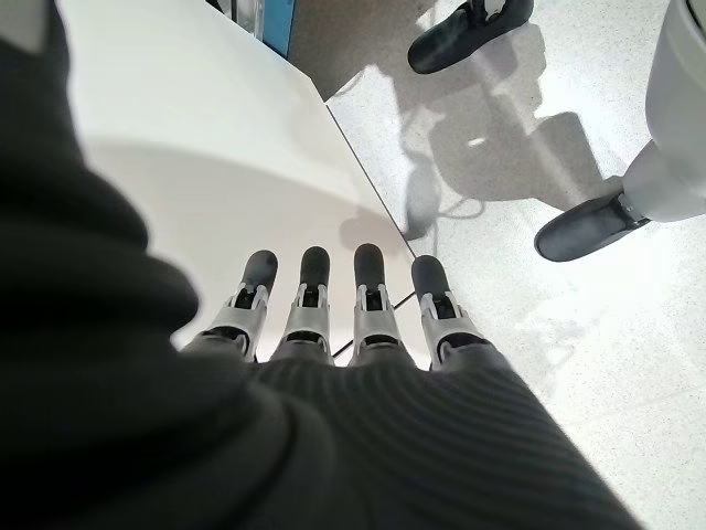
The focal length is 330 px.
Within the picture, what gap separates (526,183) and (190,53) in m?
0.449

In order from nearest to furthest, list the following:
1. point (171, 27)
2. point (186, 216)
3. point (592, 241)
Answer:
point (186, 216)
point (171, 27)
point (592, 241)

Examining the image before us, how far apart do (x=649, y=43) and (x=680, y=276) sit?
0.294 m

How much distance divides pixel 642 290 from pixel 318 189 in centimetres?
43.4

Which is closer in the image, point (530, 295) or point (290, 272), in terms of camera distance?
point (290, 272)

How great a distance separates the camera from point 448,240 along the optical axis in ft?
1.703

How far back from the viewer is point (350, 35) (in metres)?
0.571

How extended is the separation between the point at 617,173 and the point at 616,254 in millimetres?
104

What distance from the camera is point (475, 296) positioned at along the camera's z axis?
1.662 ft

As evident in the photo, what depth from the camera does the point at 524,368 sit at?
0.480 metres

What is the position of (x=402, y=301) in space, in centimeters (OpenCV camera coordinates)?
(9.3, 4.1, 38.5)

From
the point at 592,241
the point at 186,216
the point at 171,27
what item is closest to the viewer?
the point at 186,216

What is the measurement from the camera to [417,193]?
537 millimetres

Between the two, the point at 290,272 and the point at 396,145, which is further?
the point at 396,145

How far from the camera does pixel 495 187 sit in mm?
483

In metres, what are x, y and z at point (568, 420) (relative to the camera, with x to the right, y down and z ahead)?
(0.347, 0.216, 0.457)

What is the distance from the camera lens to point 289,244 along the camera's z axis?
270 mm

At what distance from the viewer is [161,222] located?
18.3 cm

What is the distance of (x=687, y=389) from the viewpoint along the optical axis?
39.3cm

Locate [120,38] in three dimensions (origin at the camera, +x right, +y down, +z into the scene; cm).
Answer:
(-14.2, -16.0, 22.8)

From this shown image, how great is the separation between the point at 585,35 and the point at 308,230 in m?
0.469

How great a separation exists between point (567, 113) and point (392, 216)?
27.2cm
